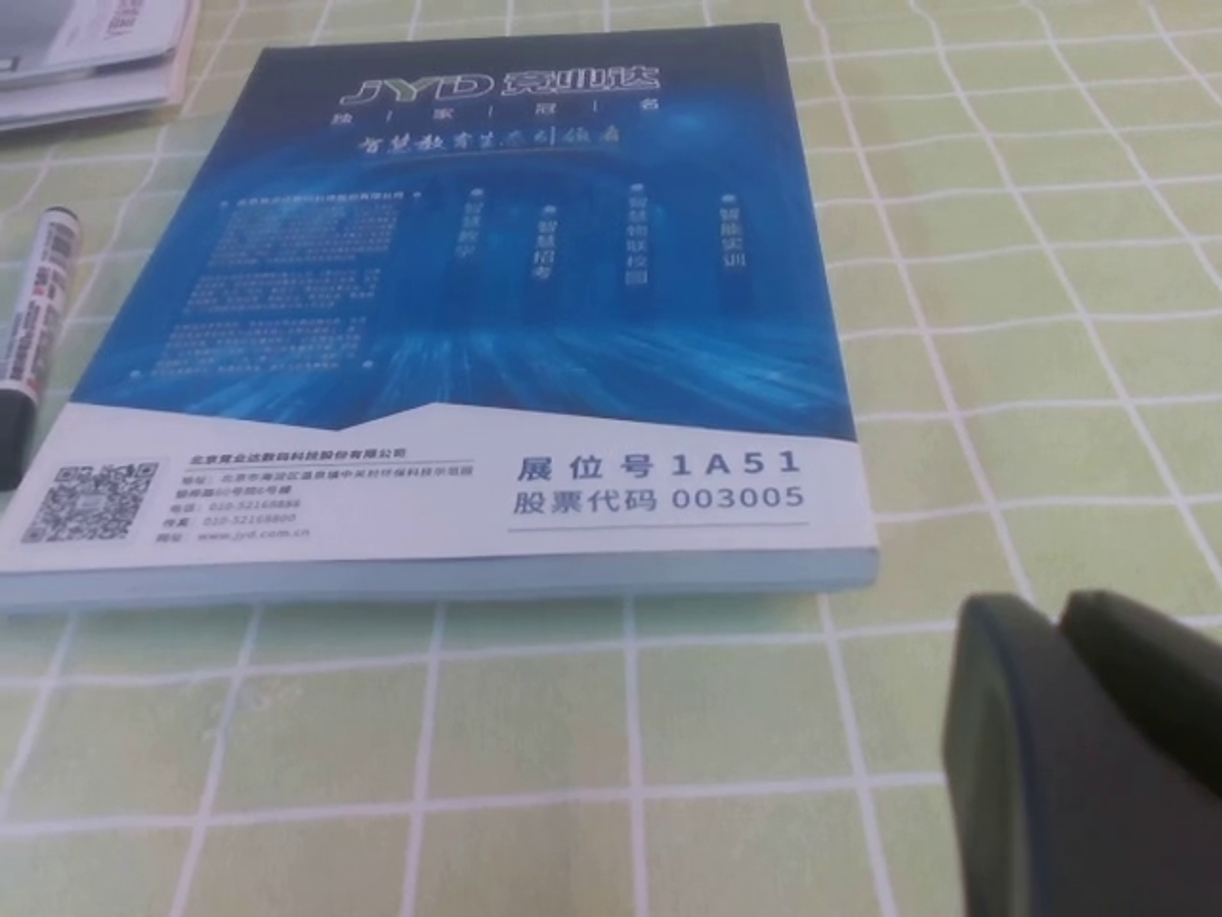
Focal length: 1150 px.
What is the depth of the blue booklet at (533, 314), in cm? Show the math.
Actual size ≈ 21.0 cm
Endpoints: (111, 326), (831, 307)
Apparent size = sqrt((831 - 111)^2 + (326 - 307)^2) = 720 px
Depth = focal length * actual size / apparent size = 1150 * 21.0 / 720 = 33.5 cm
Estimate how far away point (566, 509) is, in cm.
27.2
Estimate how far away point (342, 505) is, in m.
0.281
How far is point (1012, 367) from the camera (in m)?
0.342
